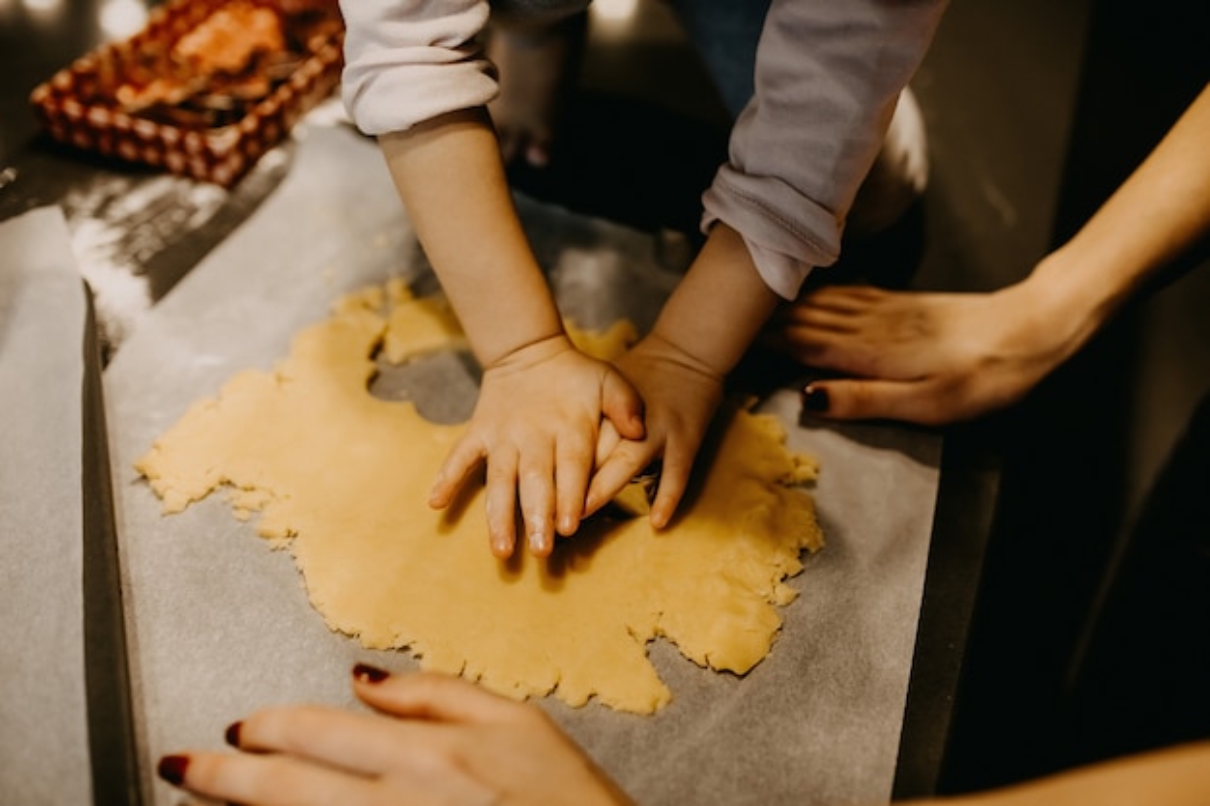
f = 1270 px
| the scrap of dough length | 0.330 m |
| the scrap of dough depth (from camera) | 0.646 m |
